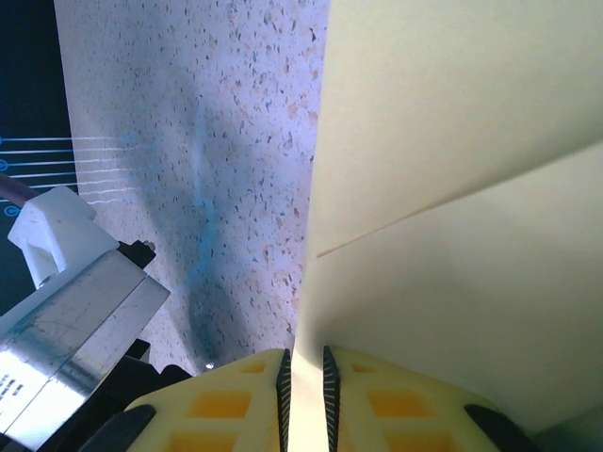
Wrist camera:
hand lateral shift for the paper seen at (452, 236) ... Right 1in.
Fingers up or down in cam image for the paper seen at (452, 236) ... Up.
